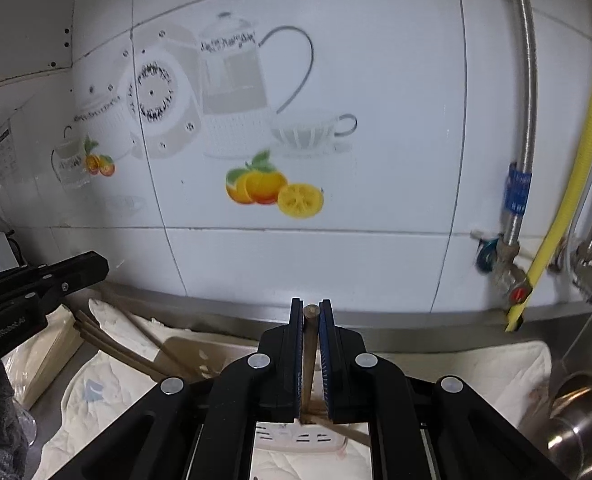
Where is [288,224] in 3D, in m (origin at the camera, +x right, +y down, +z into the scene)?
(-0.008, -0.016, 0.290)

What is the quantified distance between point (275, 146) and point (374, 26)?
0.14 metres

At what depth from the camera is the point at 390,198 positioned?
25.3 centimetres

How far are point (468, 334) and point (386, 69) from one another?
1.035 feet

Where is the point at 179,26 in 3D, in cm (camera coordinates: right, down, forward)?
(-11.9, -21.1, 19.8)

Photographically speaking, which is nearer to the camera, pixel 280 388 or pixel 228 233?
pixel 280 388

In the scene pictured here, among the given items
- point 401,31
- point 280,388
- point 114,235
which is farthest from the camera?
point 114,235

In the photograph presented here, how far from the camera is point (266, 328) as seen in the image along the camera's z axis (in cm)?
33.9

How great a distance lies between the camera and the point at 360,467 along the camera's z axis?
241 mm

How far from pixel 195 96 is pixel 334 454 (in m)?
0.43

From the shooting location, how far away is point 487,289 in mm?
279

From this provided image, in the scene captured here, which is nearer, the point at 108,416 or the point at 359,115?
the point at 359,115

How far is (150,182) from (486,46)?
1.249ft

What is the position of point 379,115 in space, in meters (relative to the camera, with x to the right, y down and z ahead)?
(0.071, -0.108, 0.217)

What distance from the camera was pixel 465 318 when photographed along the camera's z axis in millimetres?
292

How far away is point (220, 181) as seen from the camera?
0.28m

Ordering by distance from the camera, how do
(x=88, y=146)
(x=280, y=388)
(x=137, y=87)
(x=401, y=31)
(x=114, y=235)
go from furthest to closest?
(x=114, y=235), (x=88, y=146), (x=137, y=87), (x=401, y=31), (x=280, y=388)

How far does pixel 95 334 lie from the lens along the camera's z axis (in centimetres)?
17.7

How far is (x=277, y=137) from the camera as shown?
24.5 centimetres

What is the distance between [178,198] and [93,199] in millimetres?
166

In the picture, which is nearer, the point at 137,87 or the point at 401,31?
the point at 401,31

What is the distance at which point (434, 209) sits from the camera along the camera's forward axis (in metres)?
0.25

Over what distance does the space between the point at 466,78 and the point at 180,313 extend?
431 mm
